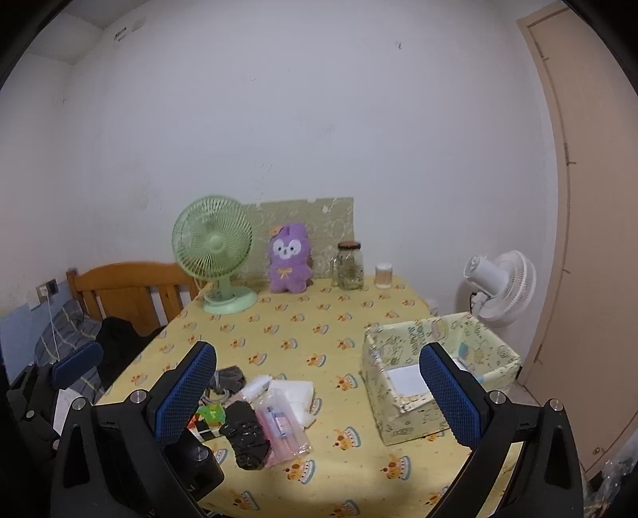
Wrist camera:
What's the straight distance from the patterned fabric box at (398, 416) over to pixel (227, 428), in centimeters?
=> around 20.9 centimeters
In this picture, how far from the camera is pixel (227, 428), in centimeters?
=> around 25.3 centimeters
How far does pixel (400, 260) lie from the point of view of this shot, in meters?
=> around 0.862 meters
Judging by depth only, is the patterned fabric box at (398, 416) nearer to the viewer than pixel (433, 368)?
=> no
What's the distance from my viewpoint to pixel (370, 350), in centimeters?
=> around 31.9 centimeters
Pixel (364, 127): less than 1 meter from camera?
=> yes
